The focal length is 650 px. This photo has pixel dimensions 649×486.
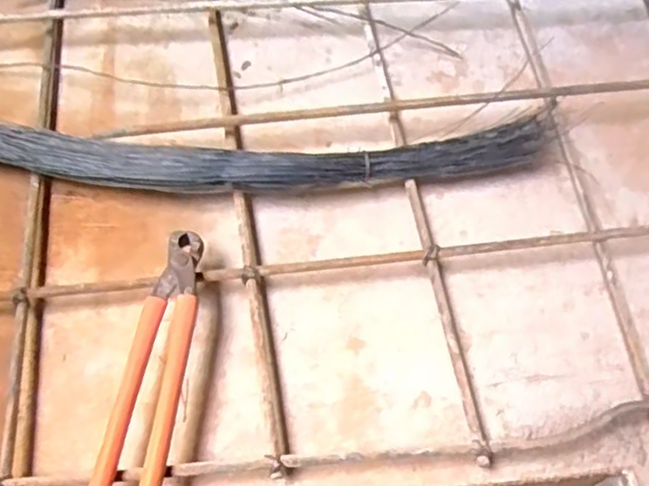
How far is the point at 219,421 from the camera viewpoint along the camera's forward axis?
1.687ft

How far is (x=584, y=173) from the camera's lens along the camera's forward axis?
0.652 meters

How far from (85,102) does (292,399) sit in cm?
37.6

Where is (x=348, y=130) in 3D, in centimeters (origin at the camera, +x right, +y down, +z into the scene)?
(2.4, -11.0, 67.1)

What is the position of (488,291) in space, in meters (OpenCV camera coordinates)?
(0.147, 0.046, 0.577)

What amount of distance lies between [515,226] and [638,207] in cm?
12.2

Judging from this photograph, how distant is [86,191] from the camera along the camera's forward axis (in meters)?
0.616

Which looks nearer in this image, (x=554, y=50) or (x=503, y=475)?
(x=503, y=475)

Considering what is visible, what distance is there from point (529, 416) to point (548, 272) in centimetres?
14.1

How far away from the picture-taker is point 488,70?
72.3 centimetres

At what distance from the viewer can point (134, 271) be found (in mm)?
577

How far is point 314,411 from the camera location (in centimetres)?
51.8

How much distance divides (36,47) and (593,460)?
66.7 centimetres

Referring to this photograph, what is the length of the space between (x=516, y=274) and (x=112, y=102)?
433 mm

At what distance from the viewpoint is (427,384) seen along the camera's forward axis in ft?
1.754

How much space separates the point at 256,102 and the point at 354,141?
0.110 m

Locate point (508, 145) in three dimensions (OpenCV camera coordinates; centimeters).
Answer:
(17.0, -8.7, 61.5)

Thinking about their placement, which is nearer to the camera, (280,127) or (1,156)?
(1,156)

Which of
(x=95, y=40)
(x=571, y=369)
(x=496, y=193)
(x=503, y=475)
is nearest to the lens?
(x=503, y=475)

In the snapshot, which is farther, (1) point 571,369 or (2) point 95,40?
(2) point 95,40

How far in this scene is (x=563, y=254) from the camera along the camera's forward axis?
1.987 ft

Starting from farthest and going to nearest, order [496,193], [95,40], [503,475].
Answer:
[95,40] → [496,193] → [503,475]

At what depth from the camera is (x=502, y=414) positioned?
0.524m
